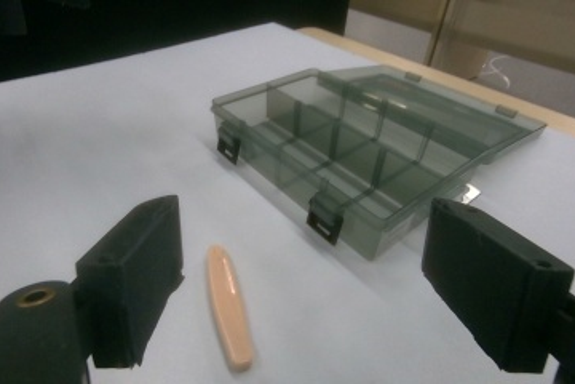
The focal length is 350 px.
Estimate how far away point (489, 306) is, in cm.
7.4
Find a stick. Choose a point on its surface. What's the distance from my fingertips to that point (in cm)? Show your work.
Where the fingertips would meet: at (298, 212), depth ≈ 11.2 cm
Stick: at (229, 306), depth ≈ 20.1 cm
Ahead = object depth − fingertip depth = 20.1 − 11.2 = 8.9 cm
Right of the fingertips ≈ -3.3 cm
Down from the fingertips ≈ 6.0 cm
Straight-line distance = √(ahead² + right² + down²) = √(8.9² + (-3.3)² + 6.0²) = 11.2 cm
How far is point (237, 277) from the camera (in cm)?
22.1
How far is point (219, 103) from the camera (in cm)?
31.7
